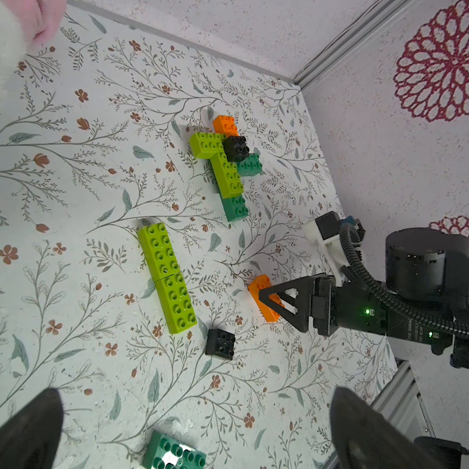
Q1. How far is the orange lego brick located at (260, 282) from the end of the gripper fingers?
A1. 37.3 cm

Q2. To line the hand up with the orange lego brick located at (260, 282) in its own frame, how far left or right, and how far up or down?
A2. right by 9.7 cm, then down by 17.2 cm

